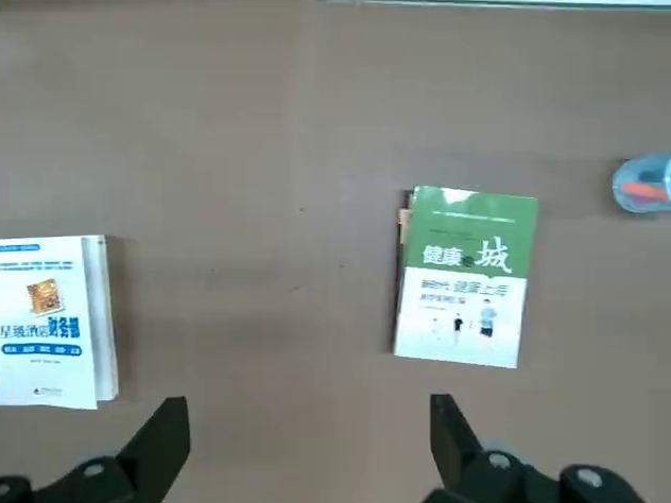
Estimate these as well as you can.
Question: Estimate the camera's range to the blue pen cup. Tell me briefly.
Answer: Estimated at 55.9 cm.

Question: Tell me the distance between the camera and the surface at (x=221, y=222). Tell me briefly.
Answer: I'd say 59.8 cm.

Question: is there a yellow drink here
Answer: No

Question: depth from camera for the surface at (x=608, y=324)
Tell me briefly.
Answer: I'd estimate 61.9 cm.

